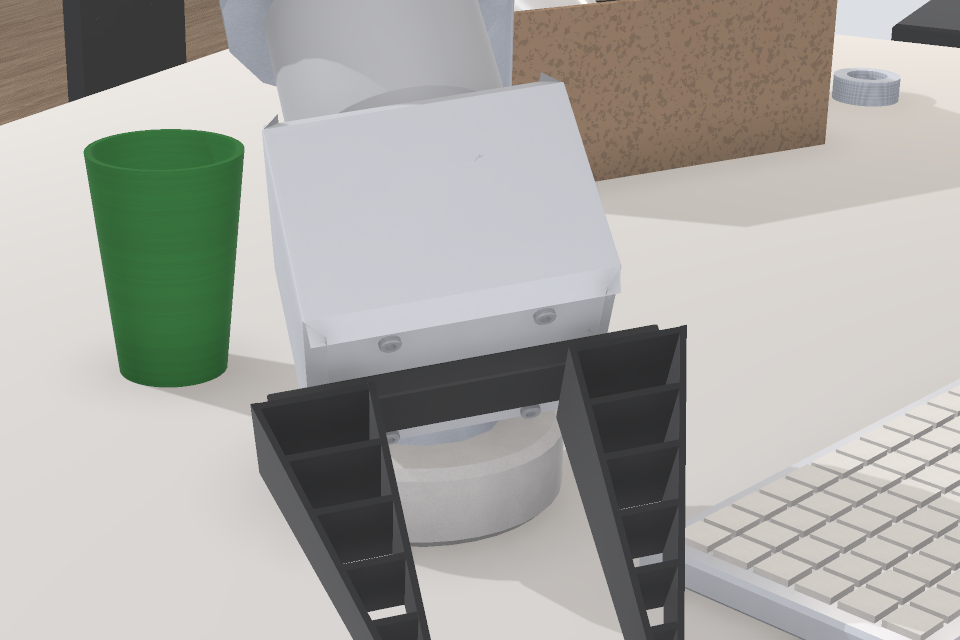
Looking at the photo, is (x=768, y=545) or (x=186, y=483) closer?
(x=768, y=545)

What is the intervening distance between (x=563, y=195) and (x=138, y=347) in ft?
1.731

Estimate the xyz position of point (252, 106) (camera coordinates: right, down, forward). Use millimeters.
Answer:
(-174, -164, 1428)

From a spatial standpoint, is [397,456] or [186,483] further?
[186,483]

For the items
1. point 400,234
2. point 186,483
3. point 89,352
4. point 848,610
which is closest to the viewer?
point 400,234

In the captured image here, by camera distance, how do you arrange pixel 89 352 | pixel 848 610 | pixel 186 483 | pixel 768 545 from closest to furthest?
pixel 848 610 → pixel 768 545 → pixel 186 483 → pixel 89 352

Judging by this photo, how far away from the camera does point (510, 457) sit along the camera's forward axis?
0.759m

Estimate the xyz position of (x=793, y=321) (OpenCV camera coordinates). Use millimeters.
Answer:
(170, 1, 1010)

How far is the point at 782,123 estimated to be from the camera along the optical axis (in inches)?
52.26

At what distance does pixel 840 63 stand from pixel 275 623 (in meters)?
1.042

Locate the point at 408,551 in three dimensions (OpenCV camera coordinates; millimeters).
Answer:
(-15, 48, 382)

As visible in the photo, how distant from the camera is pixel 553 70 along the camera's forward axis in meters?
1.207

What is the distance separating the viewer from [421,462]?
75.1 centimetres

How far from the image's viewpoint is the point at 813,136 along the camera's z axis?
4.420 ft

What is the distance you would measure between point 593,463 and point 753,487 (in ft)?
1.298

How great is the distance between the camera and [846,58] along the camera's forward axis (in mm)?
1625

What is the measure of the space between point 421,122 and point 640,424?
0.273 feet

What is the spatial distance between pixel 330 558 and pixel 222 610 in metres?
0.337

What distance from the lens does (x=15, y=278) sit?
105.1 centimetres

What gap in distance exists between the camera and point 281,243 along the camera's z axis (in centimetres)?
41.5

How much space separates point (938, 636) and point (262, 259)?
0.533m

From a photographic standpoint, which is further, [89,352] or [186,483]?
[89,352]

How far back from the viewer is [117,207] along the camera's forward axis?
2.856 ft
